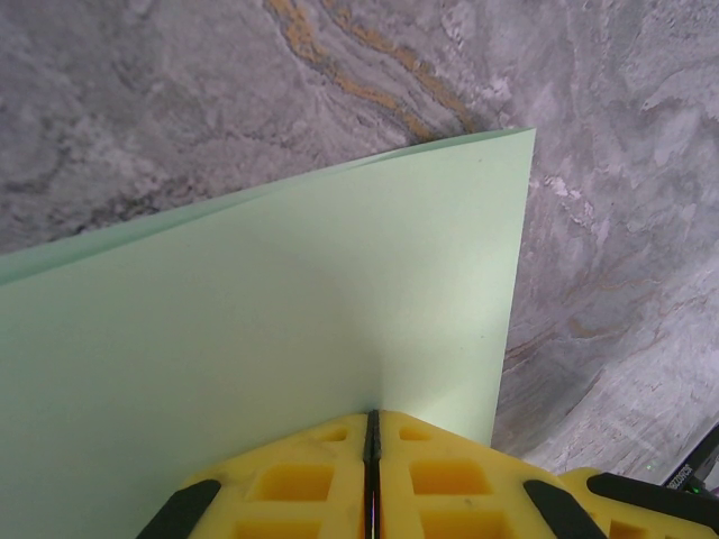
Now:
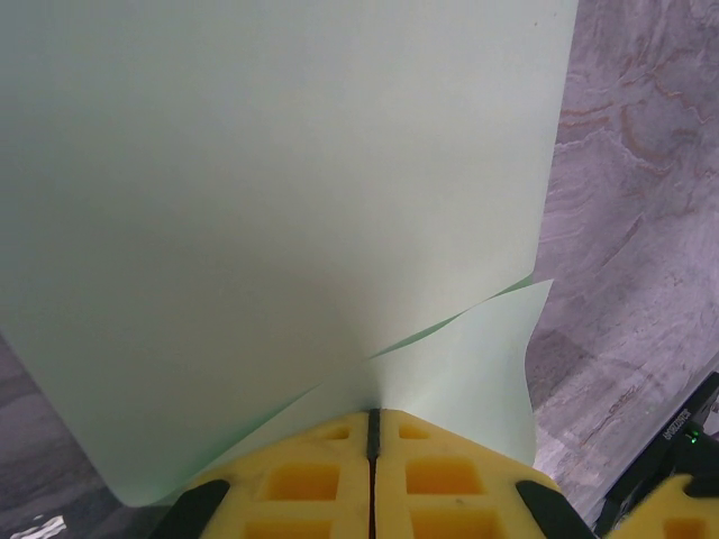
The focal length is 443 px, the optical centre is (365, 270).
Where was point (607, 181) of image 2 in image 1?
[560, 365]
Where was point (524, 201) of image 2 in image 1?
[477, 417]
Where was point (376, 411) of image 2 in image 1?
on the gripper
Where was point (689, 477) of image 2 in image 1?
out of view
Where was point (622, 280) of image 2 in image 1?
[590, 414]
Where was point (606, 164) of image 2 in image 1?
[557, 357]
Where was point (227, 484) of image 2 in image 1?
on the gripper
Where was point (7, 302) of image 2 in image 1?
out of view
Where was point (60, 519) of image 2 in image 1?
out of view
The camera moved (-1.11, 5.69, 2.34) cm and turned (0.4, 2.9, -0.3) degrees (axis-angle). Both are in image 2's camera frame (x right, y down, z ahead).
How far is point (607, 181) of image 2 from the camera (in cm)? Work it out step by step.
Same point in image 1: (560, 365)
Lens distortion: small
Corrected for the turn = (560, 365) rotated by (-0.4, -2.9, 0.3) degrees = (534, 367)
Shift in y = 367 - 181 = 186 px
Pixels from centre = 367 - 270 = 97 px
Depth = (focal length · move down - pixels from centre · move ahead) / shift = (443 · 5.69 - 97 · 2.34) / 186 = (2520.67 - 226.98) / 186 = 2293.69 / 186 = 12.3 cm
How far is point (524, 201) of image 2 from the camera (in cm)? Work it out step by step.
Same point in image 1: (477, 417)
Lens distortion: small
Corrected for the turn = (477, 417) rotated by (-0.4, -2.9, 0.3) degrees = (453, 419)
Shift in y = 419 - 201 = 218 px
Pixels from centre = 419 - 270 = 149 px
Depth = (focal length · move down - pixels from centre · move ahead) / shift = (443 · 5.69 - 149 · 2.34) / 218 = (2520.67 - 348.66) / 218 = 2172.01 / 218 = 10.0 cm
